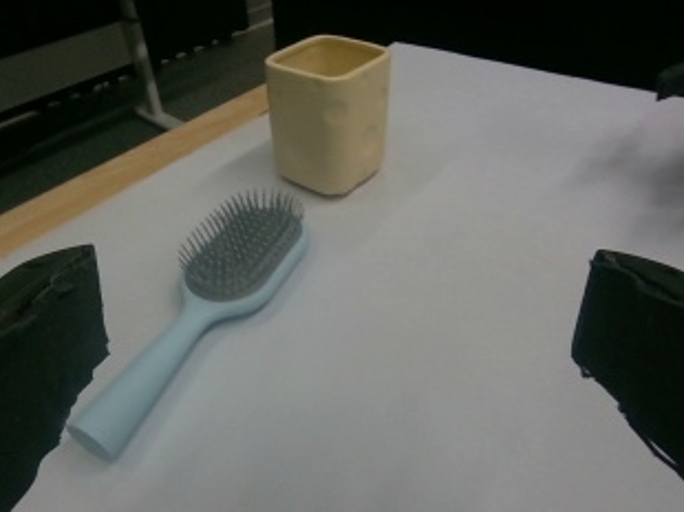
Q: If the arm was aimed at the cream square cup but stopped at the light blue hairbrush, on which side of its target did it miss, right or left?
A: left
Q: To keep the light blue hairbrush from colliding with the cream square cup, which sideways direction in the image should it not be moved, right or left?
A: right
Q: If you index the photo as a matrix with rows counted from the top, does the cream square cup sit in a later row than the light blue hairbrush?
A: no
